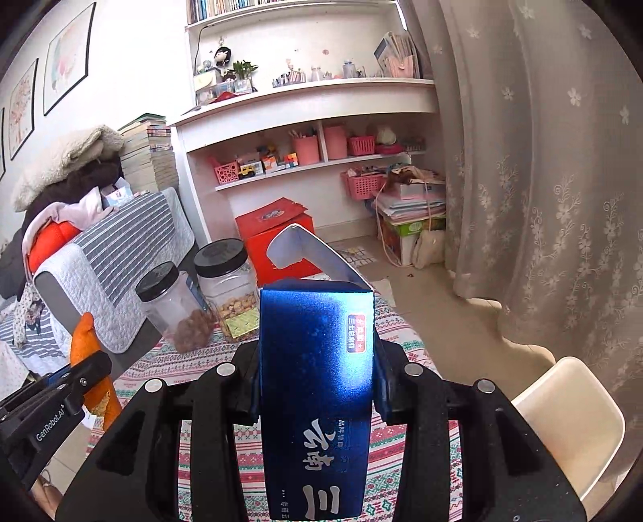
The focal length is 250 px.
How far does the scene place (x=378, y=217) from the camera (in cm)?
105.9

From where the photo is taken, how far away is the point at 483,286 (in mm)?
674

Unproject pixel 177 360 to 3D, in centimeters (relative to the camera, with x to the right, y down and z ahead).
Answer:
(-27.8, 19.0, 39.0)

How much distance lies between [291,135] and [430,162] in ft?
2.061

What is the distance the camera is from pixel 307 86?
0.577 m

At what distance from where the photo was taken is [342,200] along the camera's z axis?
1.238m

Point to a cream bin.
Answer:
[570, 417]

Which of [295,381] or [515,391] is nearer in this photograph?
[295,381]

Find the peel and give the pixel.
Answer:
[82,337]

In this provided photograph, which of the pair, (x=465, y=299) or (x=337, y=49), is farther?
(x=337, y=49)

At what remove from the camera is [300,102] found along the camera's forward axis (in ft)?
2.109

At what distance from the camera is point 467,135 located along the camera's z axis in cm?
51.8

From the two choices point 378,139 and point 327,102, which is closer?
point 327,102

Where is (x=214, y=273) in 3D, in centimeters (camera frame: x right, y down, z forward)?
(-16.1, 1.7, 34.7)

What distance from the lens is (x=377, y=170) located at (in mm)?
1093

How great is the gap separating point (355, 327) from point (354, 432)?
0.135 feet

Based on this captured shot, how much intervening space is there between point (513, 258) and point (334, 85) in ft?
2.395

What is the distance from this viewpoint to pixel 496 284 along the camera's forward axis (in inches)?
25.41

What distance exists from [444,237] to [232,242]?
777 millimetres

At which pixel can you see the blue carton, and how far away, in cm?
(315, 361), 8.2 cm

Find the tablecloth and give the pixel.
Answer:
(402, 441)
